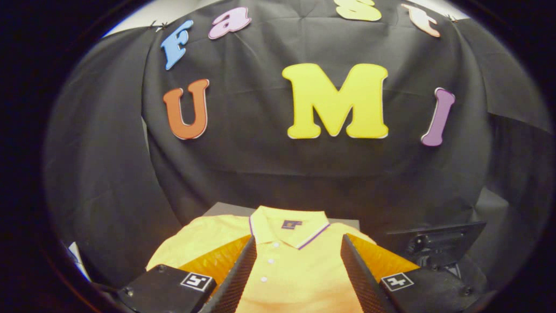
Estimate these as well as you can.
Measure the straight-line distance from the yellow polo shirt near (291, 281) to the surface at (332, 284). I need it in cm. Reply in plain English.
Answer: approx 5.7 centimetres
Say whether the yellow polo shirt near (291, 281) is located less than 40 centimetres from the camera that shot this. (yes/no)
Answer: yes
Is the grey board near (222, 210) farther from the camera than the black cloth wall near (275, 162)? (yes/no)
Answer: no
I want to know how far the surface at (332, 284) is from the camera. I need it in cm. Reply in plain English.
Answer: 16.1 centimetres from the camera.
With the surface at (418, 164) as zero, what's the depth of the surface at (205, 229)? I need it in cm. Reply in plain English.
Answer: About -25.8 centimetres.
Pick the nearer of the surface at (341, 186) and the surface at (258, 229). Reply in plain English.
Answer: I'd say the surface at (258, 229).
